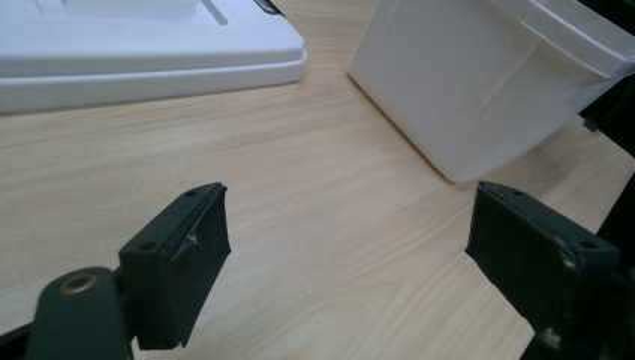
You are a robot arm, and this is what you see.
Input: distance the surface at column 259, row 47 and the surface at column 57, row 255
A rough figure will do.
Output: ~0.21 m.
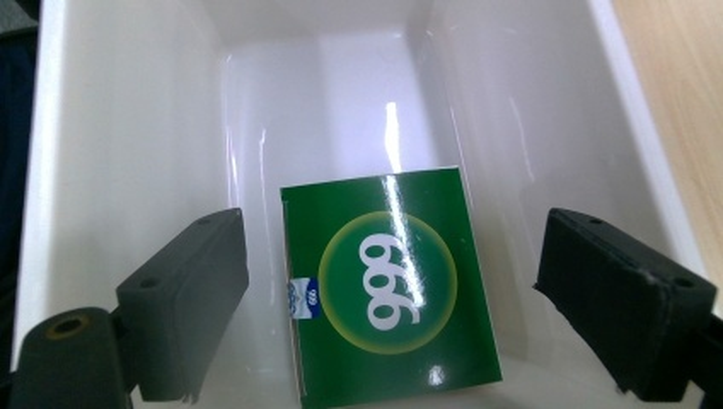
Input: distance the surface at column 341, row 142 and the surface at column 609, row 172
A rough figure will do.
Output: ~0.15 m.
